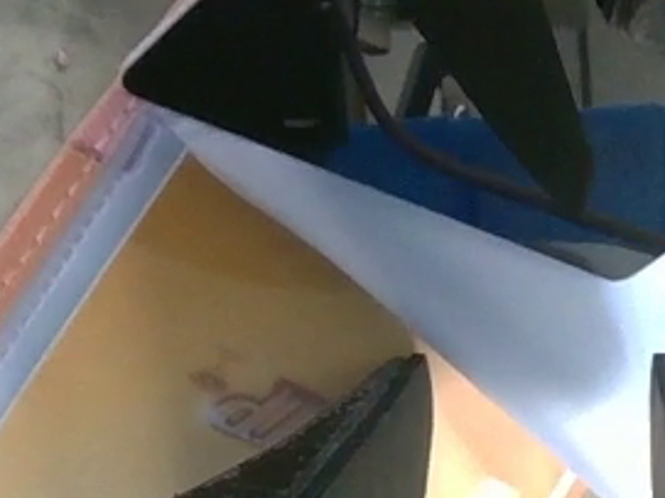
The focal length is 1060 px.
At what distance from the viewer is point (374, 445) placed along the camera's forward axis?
114 mm

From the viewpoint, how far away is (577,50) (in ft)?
0.334

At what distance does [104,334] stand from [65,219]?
0.015 metres

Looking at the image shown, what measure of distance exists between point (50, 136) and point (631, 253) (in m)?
0.072

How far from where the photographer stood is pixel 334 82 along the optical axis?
0.325 feet

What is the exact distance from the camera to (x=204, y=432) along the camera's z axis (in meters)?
0.146

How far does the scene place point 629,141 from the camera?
11.6 cm

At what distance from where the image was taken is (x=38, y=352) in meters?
0.136

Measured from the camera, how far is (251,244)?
139 millimetres

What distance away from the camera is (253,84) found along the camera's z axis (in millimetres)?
97

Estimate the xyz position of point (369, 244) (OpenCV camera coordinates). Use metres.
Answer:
(0.005, -0.001, 0.125)

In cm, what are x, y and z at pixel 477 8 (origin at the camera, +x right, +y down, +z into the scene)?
(1.3, -2.2, 9.6)

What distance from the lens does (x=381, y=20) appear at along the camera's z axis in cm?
9.5

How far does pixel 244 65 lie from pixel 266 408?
0.210 ft

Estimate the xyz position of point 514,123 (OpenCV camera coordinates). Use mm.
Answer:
(19, -13, 110)

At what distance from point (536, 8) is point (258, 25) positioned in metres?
0.025
